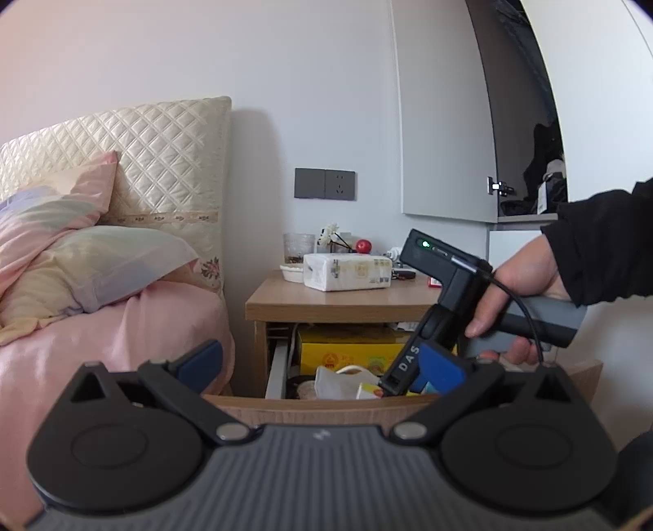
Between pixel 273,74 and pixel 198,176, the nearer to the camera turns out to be pixel 198,176.
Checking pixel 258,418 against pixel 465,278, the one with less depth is pixel 258,418.
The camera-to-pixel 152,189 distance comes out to 62.5 cm.
